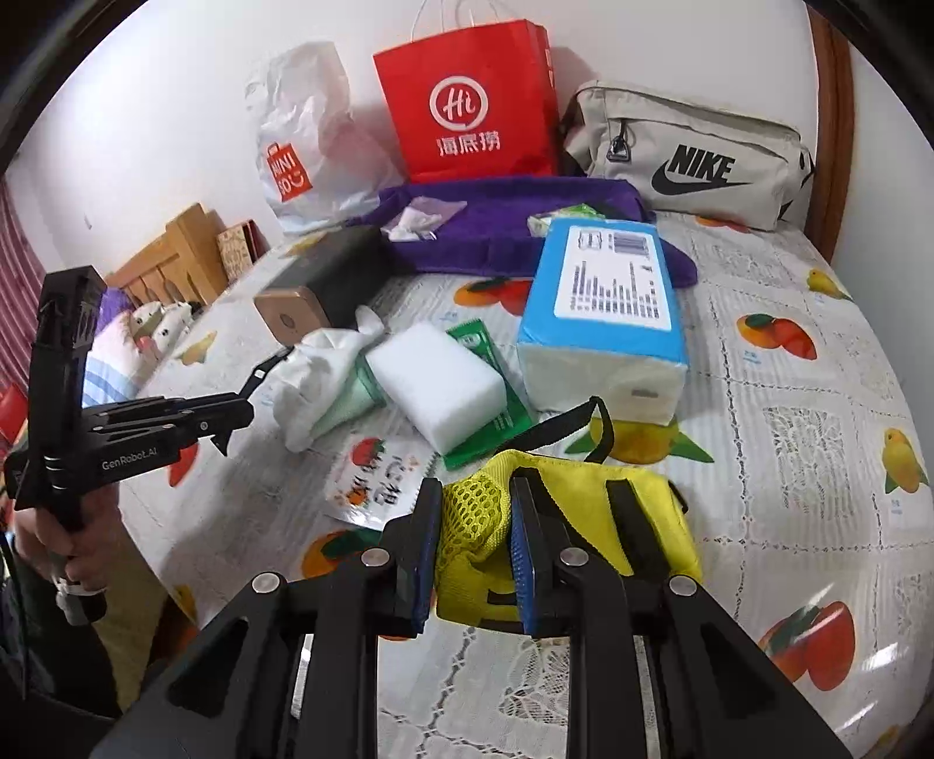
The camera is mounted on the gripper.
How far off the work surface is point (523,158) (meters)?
Its height is 0.062 m.

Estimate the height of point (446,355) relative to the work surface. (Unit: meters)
It's 0.036 m up.

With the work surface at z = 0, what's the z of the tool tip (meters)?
The drop is 0.054 m.

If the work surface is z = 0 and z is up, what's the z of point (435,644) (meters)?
It's 0.000 m up.

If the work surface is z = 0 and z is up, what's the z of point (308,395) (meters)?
Its height is 0.023 m.

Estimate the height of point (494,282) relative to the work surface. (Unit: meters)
It's 0.000 m up.

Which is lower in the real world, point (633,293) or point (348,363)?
It's point (348,363).

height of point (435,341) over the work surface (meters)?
Its height is 0.036 m.

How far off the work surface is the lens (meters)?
It's 0.174 m up.

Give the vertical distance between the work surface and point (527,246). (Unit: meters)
It's 0.029 m up.

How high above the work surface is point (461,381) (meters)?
Its height is 0.036 m.

